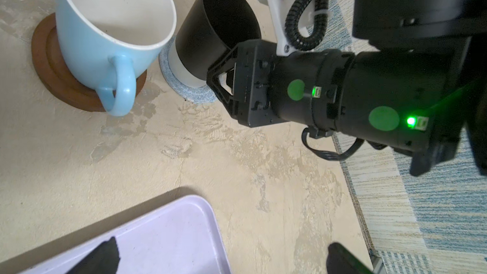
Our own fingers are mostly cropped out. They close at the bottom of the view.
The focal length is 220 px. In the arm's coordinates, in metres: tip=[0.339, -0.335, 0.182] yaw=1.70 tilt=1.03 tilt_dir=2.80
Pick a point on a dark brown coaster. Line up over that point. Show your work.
Dark brown coaster: pixel (56, 76)
Where the gripper would land: (118, 243)
Error right in the image ≈ -0.084 m
Error up in the image ≈ 0.138 m
Image right, in the arm's axes = (cos(yaw), sin(yaw)) = (cos(1.70), sin(1.70)) = (-0.129, 0.992)
Image up, in the arm's axes = (-sin(yaw), cos(yaw)) = (-0.992, -0.129)
Move = error right × image right + error up × image up = -0.084 × (-0.129, 0.992) + 0.138 × (-0.992, -0.129) = (-0.126, -0.101) m
Target = tip + move = (0.339, -0.335) + (-0.126, -0.101) = (0.213, -0.436) m
Distance to move = √((-0.126)² + (-0.101)²) = 0.161 m
Lined up to begin with (within 0.02 m)? 0.161 ≥ 0.02, so no
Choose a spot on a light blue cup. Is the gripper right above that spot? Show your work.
Light blue cup: pixel (116, 9)
Where the gripper would land: (118, 243)
Error right in the image ≈ -0.053 m
Error up in the image ≈ 0.190 m
Image right, in the arm's axes = (cos(yaw), sin(yaw)) = (cos(1.70), sin(1.70)) = (-0.129, 0.992)
Image up, in the arm's axes = (-sin(yaw), cos(yaw)) = (-0.992, -0.129)
Move = error right × image right + error up × image up = -0.053 × (-0.129, 0.992) + 0.190 × (-0.992, -0.129) = (-0.182, -0.077) m
Target = tip + move = (0.339, -0.335) + (-0.182, -0.077) = (0.157, -0.412) m
Distance to move = √((-0.182)² + (-0.077)²) = 0.198 m
Lined up (within 0.02 m)? 0.198 ≥ 0.02, so no
